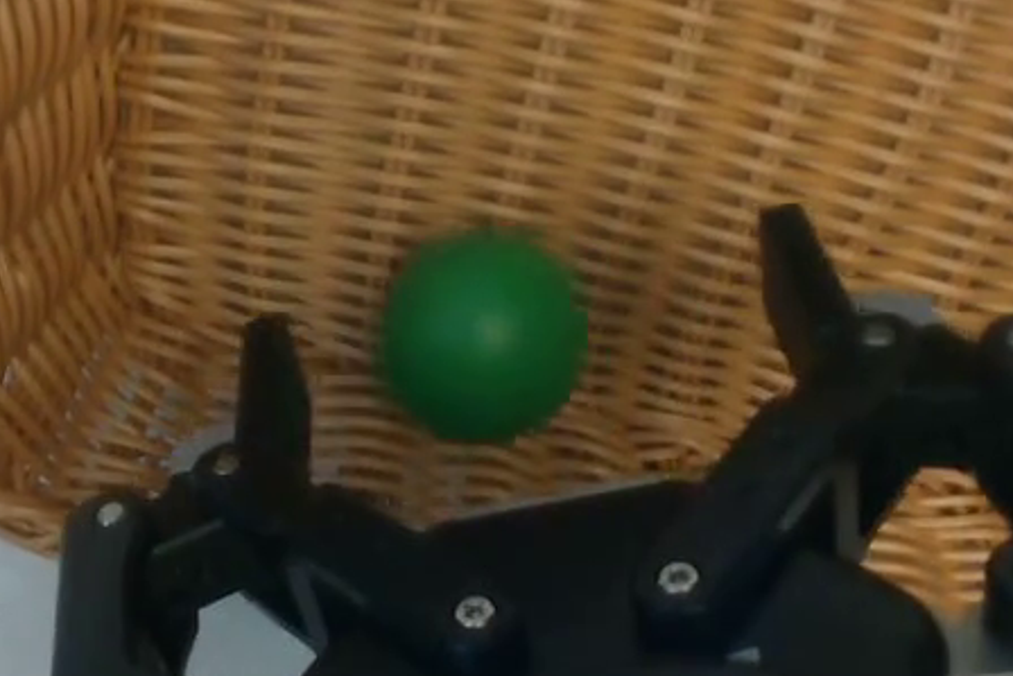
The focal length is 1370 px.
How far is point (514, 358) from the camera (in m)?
0.281
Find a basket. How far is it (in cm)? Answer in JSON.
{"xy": [1, 254], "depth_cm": 26.8}
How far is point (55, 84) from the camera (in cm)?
26.4
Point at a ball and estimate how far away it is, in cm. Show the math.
Location: (478, 338)
Edges: (482, 229), (482, 442)
Span in pixels = 442 − 229 = 213 px
True span ≈ 4.5 cm
Distance from the camera = focal length × true span / span in pixels = 1370 × 4.5 / 213 = 28.9 cm
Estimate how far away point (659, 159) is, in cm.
29.0
